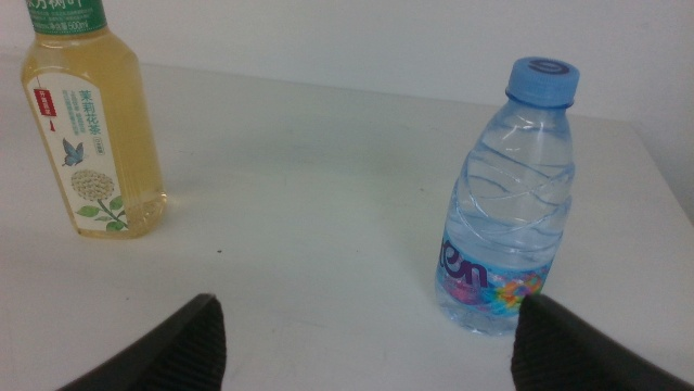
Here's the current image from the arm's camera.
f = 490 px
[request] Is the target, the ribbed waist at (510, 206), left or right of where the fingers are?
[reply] right
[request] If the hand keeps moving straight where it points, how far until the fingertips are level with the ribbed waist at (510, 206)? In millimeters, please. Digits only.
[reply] 129
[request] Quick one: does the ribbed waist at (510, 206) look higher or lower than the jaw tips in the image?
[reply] higher
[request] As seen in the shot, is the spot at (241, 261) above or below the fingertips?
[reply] above
